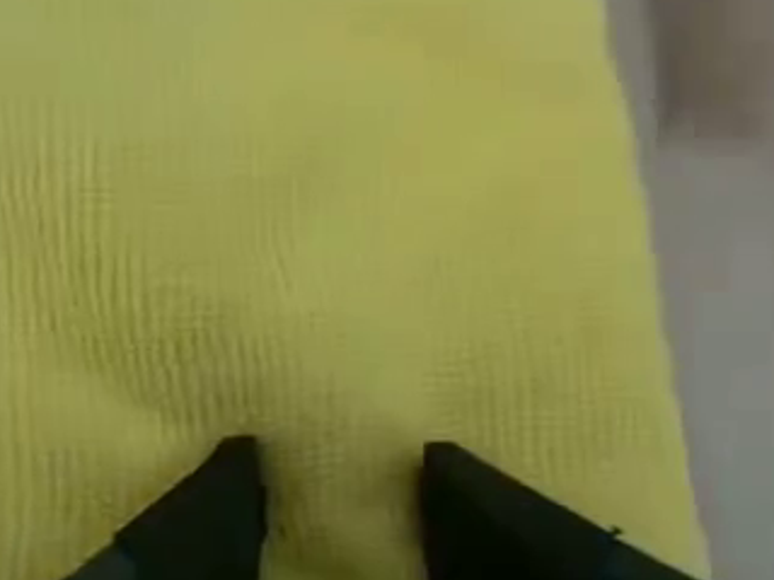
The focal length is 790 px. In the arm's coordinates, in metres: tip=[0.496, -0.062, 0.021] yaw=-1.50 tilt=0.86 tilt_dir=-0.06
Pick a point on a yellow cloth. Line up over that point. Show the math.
Yellow cloth: at (126, 182)
Going straight down, the gripper lands at: (347, 485)
Gap right in the image ≈ -0.034 m
Gap up in the image ≈ 0.046 m
Image right, in the arm's axes = (cos(yaw), sin(yaw)) = (cos(-1.50), sin(-1.50)) = (0.071, -0.997)
Image up, in the arm's axes = (-sin(yaw), cos(yaw)) = (0.997, 0.071)
Move = gap right × image right + gap up × image up = -0.034 × (0.071, -0.997) + 0.046 × (0.997, 0.071) = (0.043, 0.037) m
Goal = tip + move = (0.496, -0.062) + (0.043, 0.037) = (0.539, -0.025) m
Length of the move = √(0.043² + 0.037²) = 0.057 m
Lined up already (within 0.02 m)? 0.057 ≥ 0.02, so no
